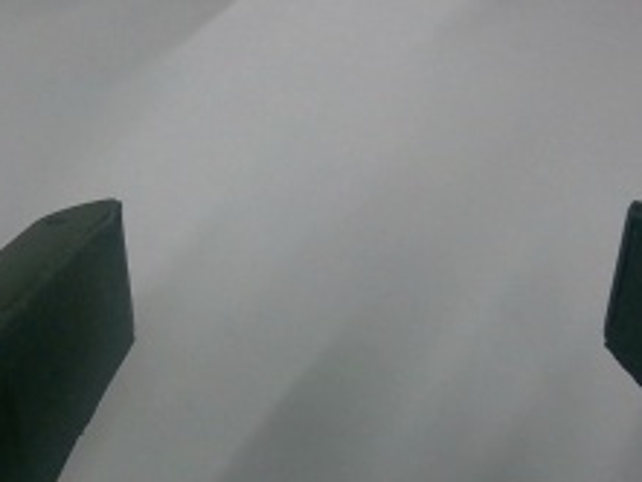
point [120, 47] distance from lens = 193 millimetres.
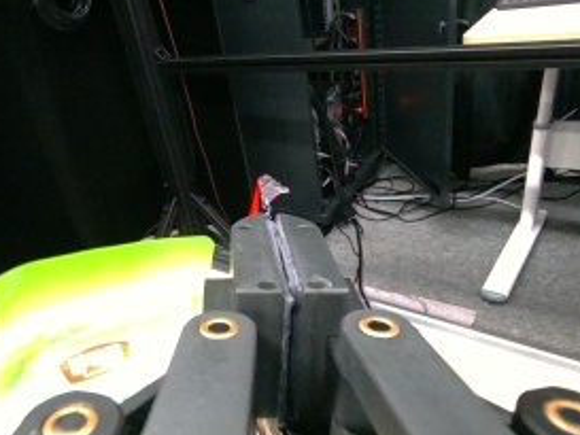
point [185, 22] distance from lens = 1307 millimetres.
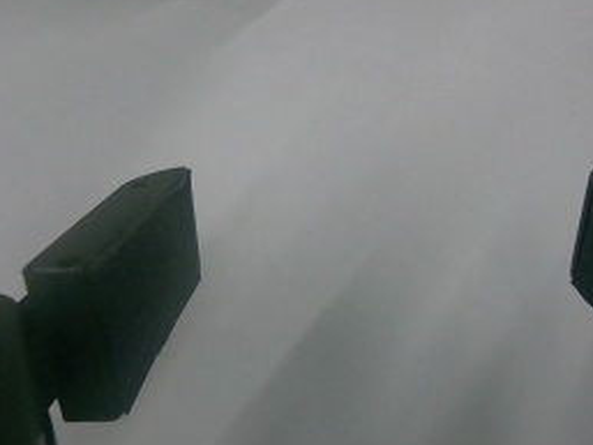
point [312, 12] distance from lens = 194 millimetres.
